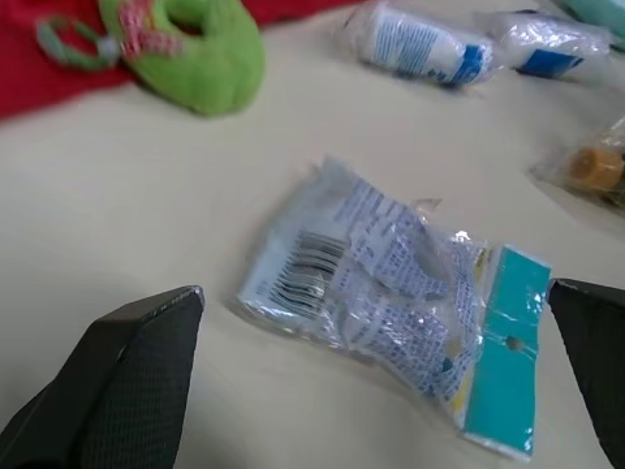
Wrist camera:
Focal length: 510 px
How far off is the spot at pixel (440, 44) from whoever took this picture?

24.6 cm or so.

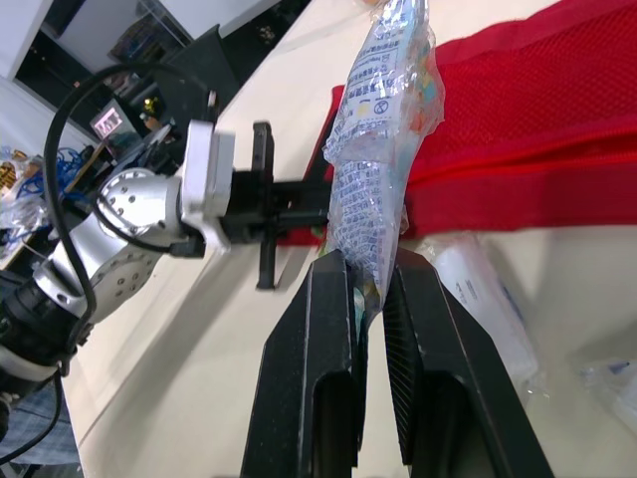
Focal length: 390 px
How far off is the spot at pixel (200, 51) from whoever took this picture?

94.6 cm or so.

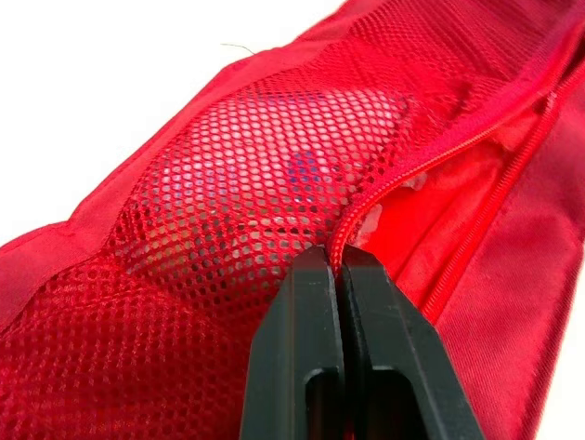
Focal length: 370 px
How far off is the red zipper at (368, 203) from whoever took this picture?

10.3 cm or so.

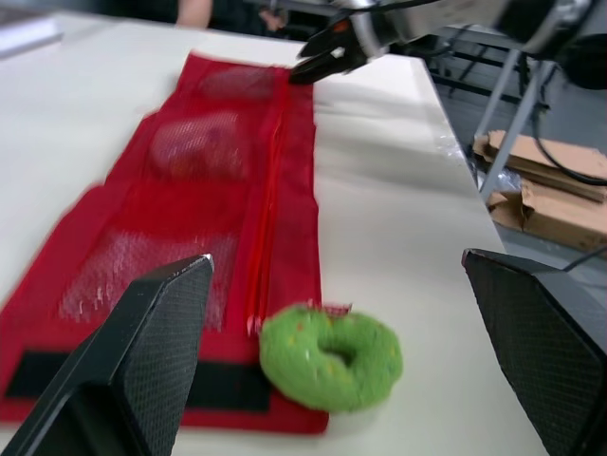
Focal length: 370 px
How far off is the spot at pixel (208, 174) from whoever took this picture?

30.0 cm or so.

